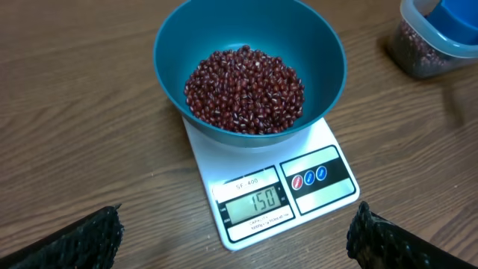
**I'm trying to aim at the bowl at [279, 26] — tell me the sideways and up/down shift.**
The move is 4.3 cm right and 6.3 cm up.

**Where do I need to move, side to side and up and down, to be pointing at the bright blue scoop at [453, 16]?**
Approximately 26.4 cm right and 7.4 cm up.

**Give the distance from the end effector fingertips to the white scale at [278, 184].**
The gap is 15.7 cm.

